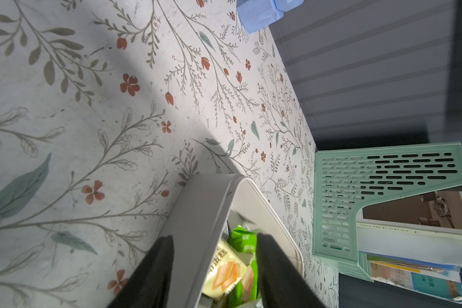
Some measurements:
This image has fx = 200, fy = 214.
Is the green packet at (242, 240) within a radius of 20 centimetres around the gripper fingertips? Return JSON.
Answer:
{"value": true}
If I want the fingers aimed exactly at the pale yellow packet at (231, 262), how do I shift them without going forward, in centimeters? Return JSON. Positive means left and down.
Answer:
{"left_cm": -1.7, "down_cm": 9.1}
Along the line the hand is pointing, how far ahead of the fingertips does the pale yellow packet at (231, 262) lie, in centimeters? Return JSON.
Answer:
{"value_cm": 4.8}
